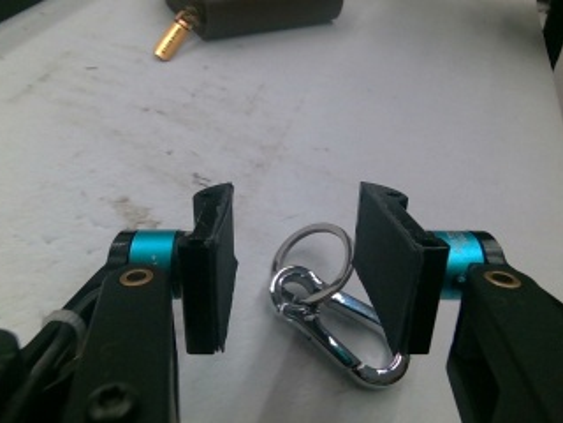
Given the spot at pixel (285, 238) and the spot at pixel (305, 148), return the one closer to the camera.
That would be the spot at pixel (285, 238).
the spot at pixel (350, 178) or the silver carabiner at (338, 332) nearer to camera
The silver carabiner at (338, 332) sits closer.
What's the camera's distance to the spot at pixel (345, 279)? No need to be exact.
Close to 5 inches.
